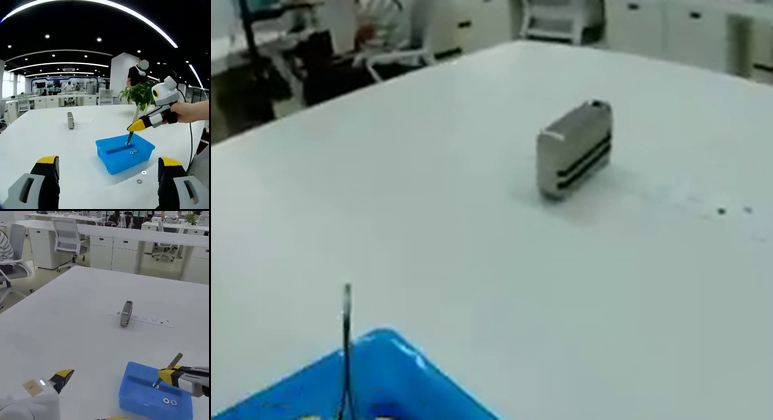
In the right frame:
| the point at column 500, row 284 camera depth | 33.4 cm. |
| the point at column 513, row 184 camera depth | 46.6 cm. |
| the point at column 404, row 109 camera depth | 69.6 cm. |
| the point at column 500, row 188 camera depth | 46.1 cm. |
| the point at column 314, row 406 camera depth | 20.0 cm. |
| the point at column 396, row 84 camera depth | 85.2 cm. |
